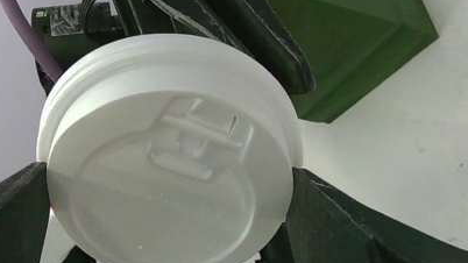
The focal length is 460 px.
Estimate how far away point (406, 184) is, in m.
0.545
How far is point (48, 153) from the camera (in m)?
0.139
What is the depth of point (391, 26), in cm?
51.4
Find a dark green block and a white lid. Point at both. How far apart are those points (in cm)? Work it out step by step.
Dark green block: pixel (354, 11), depth ≈ 49.0 cm
White lid: pixel (170, 147), depth ≈ 13.1 cm
Offset in the image plane ≈ 22.8 cm
Depth offset = 49.0 - 13.1 = 35.9 cm
Straight-line distance = √(offset in the image plane² + depth offset²) = √(22.8² + 35.9²) = 42.5 cm
